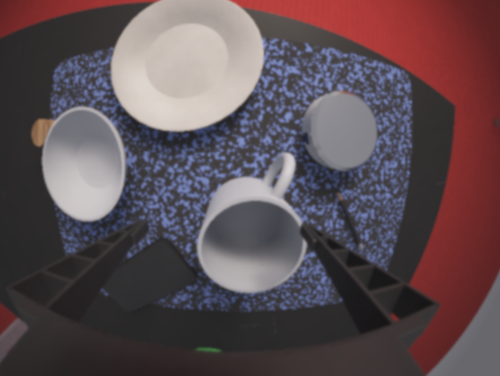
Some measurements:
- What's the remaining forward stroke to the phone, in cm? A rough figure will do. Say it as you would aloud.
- Nine centimetres.
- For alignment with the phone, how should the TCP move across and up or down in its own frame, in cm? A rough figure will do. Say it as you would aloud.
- Ten centimetres to the left / twelve centimetres down.
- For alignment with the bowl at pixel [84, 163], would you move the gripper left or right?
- Left.
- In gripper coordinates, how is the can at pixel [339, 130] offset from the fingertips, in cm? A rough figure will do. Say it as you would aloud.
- Eleven centimetres to the right / seven centimetres up / seven centimetres forward.
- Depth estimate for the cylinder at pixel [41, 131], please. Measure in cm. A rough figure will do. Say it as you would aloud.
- Nineteen centimetres.
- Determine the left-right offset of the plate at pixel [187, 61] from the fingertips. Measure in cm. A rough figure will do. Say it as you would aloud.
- Four centimetres to the left.
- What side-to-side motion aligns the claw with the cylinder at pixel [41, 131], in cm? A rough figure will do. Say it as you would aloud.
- Twenty-three centimetres to the left.
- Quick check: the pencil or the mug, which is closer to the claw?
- The mug.
